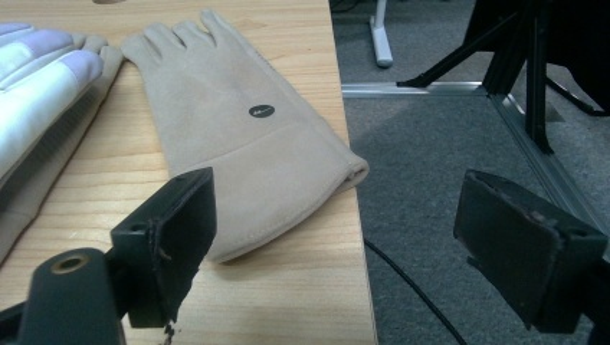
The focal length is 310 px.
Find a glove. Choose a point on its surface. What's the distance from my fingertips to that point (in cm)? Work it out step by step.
Where the fingertips would meet: at (329, 190), depth: about 11.2 cm
Glove: at (238, 125), depth: about 17.2 cm
Ahead = object depth - fingertip depth = 17.2 - 11.2 = 6.0 cm
Right of the fingertips: about -4.5 cm
Down from the fingertips: about -3.2 cm
Straight-line distance = sqrt(ahead^2 + right^2 + down^2) = sqrt(6.0^2 + (-4.5)^2 + (-3.2)^2) = 8.2 cm
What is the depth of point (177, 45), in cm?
22.8
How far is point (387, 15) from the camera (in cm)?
181.1
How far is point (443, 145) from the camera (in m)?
1.050
